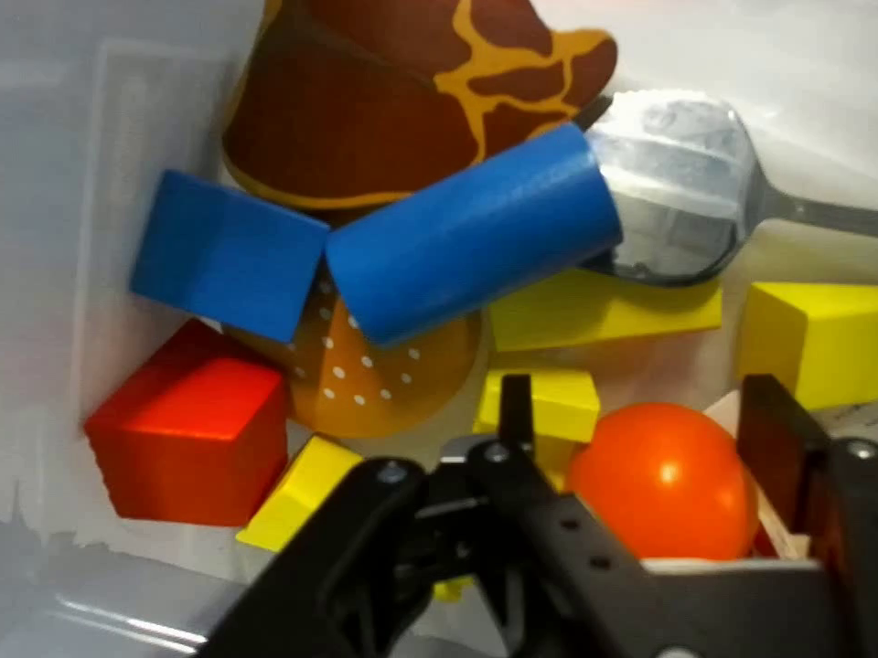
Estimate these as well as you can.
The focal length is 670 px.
If I stand where the camera is, which way do I move my hand to go from the red block at (193, 429) to the blue cylinder at (476, 232), right or left?

right

Seen from the camera, does reaching the blue cylinder at (476, 232) from its left put the hand between the metal utensil at (676, 183) and the blue cylinder at (476, 232)?

no

Should a gripper that must stay clear of the red block at (193, 429) avoid moving right from the metal utensil at (676, 183), as seen by the camera?

no

If the photo is cropped starting at the lower edge, would the blue cylinder at (476, 232) be removed before the red block at (193, 429)?

no

If the photo were a map with north at the top, would the red block at (193, 429) be south of the blue cylinder at (476, 232)?

yes

